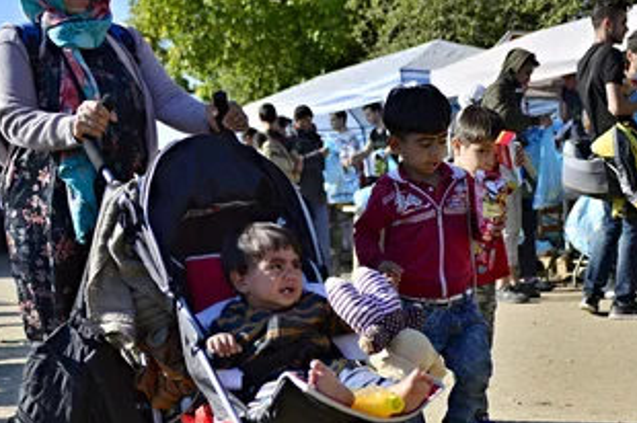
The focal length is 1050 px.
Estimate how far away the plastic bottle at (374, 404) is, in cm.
298.4
